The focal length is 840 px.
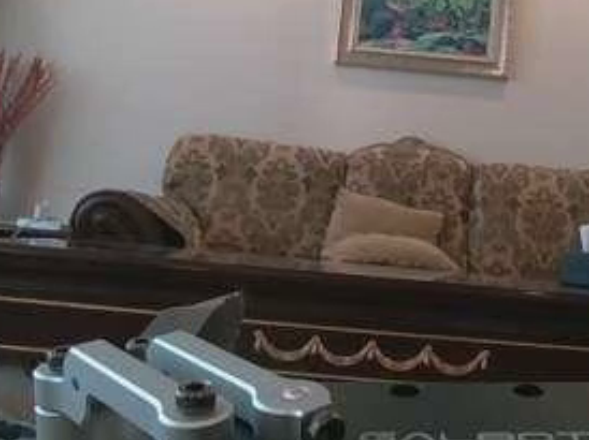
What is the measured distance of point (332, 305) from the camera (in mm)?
1668

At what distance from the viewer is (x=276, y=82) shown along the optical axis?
3.880 m

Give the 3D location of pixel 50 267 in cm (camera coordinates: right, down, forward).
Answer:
(-46.4, 8.5, 171.5)

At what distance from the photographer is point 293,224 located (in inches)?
137.77

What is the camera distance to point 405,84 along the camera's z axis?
3814 millimetres

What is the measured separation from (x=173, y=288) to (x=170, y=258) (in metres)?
0.061

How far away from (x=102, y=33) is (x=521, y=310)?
2.906 metres

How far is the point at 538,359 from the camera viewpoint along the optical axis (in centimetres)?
162.7

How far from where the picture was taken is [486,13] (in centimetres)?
376.2

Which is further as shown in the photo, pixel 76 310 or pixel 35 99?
pixel 35 99

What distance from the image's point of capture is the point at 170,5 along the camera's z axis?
3.950 m

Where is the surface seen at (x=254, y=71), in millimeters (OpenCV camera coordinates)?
(-180, -688, 3894)

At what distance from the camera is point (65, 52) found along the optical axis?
3.996 meters

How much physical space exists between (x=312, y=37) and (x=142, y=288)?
2.401 m

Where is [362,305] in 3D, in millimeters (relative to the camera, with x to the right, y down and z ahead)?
(134, 164, 1660)

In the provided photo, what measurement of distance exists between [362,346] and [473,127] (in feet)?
7.573

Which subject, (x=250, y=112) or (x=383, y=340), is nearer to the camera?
(x=383, y=340)

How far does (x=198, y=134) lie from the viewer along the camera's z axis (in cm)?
390.8

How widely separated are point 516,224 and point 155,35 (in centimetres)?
187.0

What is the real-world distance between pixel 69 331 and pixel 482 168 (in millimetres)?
2211
